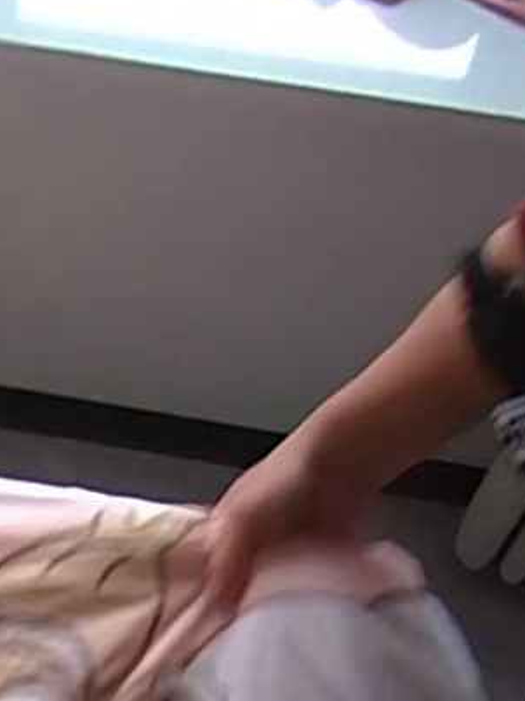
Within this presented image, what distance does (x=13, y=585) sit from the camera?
51.3cm

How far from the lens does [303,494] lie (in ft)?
1.742

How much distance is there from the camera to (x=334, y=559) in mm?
536

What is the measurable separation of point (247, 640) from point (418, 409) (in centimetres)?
14.3

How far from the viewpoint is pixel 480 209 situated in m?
1.285

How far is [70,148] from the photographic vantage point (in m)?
1.089

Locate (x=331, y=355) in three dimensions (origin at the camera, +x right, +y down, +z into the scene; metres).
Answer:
(0.092, 0.009, 1.434)

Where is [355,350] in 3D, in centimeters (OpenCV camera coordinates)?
(12.5, 0.2, 144.4)

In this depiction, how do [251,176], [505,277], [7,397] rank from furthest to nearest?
[7,397] → [251,176] → [505,277]

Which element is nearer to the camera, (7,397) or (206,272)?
(206,272)

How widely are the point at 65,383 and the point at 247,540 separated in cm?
92.0

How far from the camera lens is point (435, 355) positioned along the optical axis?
52.0cm

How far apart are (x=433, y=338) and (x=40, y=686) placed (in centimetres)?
25.8

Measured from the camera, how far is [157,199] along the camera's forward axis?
1.183m

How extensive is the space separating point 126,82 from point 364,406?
0.617 metres

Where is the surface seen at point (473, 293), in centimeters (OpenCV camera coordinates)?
(9.8, -2.6, 50.5)

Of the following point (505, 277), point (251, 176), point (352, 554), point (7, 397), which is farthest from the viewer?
point (7, 397)

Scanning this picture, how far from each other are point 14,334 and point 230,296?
0.290 m

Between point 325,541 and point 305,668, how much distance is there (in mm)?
70

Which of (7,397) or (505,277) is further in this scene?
(7,397)

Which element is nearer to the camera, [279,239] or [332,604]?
[332,604]

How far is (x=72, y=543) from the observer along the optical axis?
0.523m

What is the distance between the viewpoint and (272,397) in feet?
4.669
